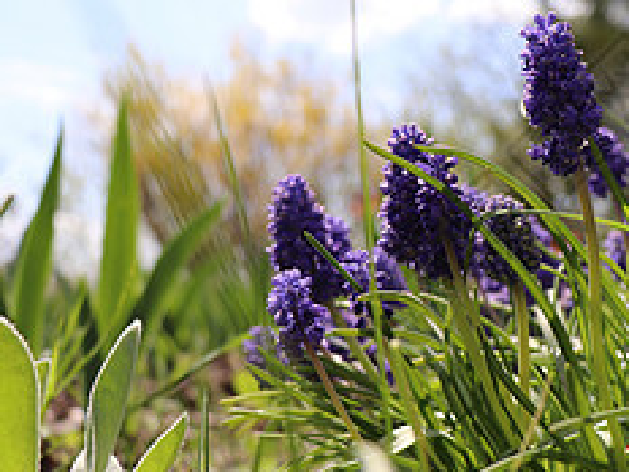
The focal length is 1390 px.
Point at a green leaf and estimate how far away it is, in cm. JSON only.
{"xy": [117, 234], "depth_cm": 73.7}
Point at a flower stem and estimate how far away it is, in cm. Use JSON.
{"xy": [597, 318], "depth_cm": 36.8}
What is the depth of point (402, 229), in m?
0.397
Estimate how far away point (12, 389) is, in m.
0.368
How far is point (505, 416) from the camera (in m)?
0.386
